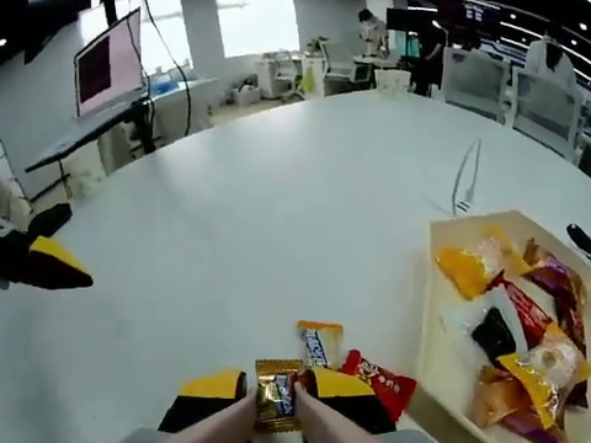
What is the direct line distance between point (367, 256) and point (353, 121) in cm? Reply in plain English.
The distance from point (367, 256) to point (353, 121) is 36 cm.
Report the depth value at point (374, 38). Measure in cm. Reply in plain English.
Looking through the camera, point (374, 38) is about 351 cm away.
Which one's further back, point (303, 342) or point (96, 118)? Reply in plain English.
Depth comparison of point (303, 342) and point (96, 118): the farther is point (96, 118).
